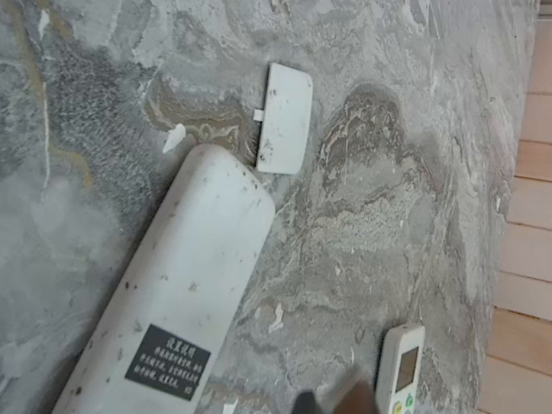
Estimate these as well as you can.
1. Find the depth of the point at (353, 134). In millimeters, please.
315 millimeters
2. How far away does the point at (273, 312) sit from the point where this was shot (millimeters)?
278 millimeters
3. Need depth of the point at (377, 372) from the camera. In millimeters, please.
403 millimeters
